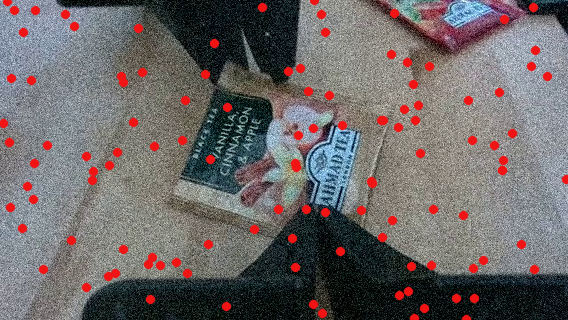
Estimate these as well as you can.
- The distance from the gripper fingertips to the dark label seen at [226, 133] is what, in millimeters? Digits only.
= 51
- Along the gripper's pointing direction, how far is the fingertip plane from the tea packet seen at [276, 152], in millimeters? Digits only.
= 19
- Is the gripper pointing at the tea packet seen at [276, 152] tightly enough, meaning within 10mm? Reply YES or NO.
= NO
